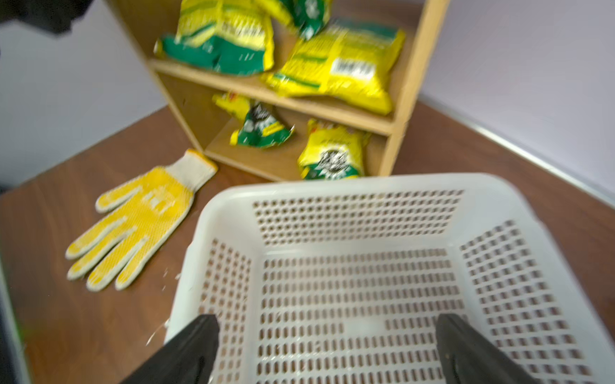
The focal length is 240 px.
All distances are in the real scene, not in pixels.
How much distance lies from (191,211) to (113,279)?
5.10 inches

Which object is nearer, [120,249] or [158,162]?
[120,249]

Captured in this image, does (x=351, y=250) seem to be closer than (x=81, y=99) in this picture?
Yes

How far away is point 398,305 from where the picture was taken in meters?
0.303

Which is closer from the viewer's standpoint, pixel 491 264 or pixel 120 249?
pixel 491 264

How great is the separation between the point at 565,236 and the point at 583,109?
0.182 meters

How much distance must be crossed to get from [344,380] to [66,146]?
65.3 cm

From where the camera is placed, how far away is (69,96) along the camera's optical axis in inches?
18.24

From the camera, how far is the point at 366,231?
0.336m

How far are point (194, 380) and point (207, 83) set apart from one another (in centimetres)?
29.3

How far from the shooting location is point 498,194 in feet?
0.861

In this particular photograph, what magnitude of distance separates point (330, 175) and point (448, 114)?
1.055 ft

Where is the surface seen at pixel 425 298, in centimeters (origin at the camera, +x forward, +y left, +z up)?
(30.6, -15.5, -13.0)

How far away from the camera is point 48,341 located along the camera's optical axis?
30.0cm

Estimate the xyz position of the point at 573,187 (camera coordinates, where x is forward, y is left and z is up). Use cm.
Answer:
(40.3, -46.9, 0.6)

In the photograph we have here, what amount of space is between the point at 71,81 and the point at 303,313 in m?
0.574

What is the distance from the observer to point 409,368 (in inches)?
10.52

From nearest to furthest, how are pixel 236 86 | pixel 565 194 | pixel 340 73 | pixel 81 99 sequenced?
pixel 340 73
pixel 236 86
pixel 565 194
pixel 81 99

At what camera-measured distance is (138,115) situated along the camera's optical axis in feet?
1.836

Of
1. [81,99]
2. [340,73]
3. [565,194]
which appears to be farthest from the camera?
[81,99]

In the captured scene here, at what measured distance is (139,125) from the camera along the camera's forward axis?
514 mm

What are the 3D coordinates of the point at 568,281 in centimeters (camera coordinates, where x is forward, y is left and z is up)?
(20.2, -23.1, -7.4)

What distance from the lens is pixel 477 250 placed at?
31.2 cm
